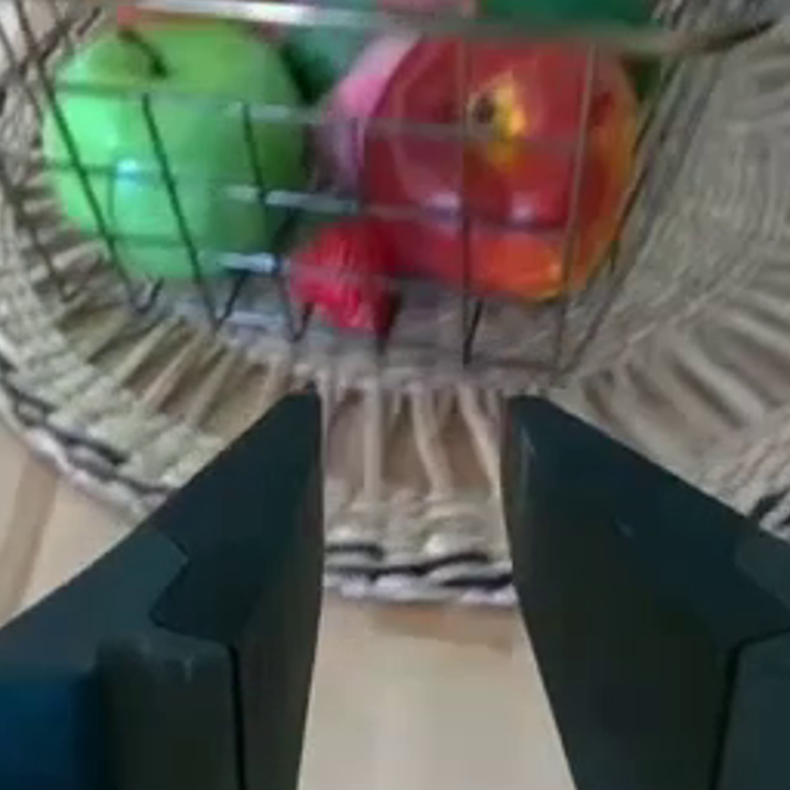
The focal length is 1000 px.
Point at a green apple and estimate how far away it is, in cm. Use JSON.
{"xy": [177, 162], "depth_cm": 27.1}
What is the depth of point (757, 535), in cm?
7.2
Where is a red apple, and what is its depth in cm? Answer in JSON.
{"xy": [516, 162], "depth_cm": 24.5}
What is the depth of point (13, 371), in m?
0.307
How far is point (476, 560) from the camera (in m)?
0.247
